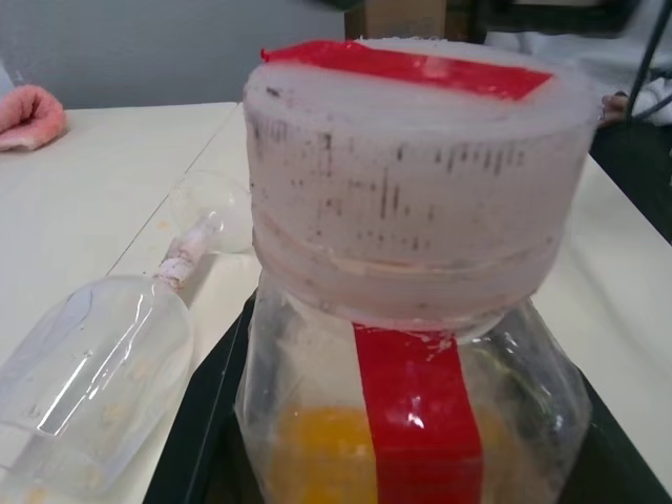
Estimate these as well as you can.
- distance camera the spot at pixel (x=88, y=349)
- ~9 in.
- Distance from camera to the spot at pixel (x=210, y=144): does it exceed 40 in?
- No.
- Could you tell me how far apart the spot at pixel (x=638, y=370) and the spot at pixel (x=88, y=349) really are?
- ~12 in.
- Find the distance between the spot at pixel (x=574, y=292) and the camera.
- ~11 in.
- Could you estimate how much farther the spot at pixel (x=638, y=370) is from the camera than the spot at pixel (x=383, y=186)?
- ~6 in.
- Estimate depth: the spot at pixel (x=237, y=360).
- ~3 in.
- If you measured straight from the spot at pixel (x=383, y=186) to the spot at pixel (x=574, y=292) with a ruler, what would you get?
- ~10 in.
